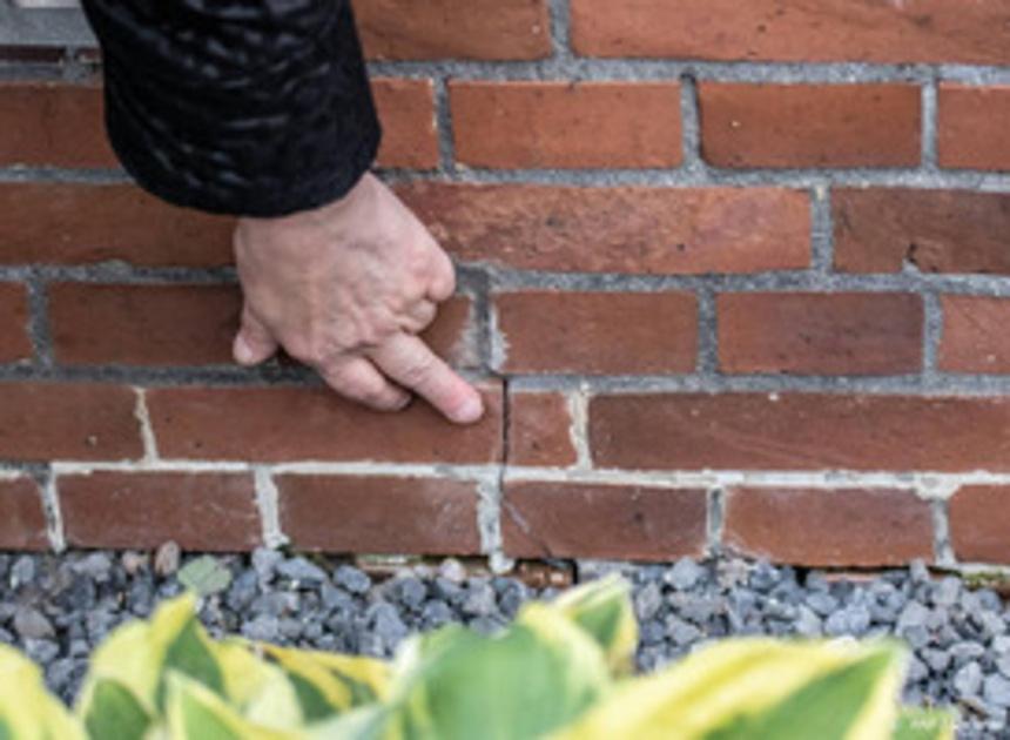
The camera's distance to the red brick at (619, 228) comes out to 115.4 centimetres.
